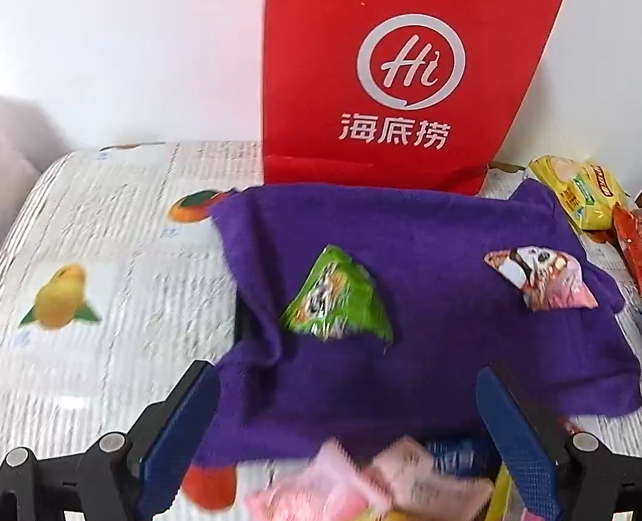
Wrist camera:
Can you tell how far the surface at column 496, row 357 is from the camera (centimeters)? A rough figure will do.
27cm

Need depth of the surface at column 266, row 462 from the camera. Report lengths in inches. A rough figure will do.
8in

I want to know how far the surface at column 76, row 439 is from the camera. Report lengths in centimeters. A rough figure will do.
20cm

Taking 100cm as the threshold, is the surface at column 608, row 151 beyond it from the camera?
no

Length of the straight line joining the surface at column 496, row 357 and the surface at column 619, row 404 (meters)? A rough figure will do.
0.13m

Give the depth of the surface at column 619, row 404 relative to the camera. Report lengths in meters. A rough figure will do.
0.23m

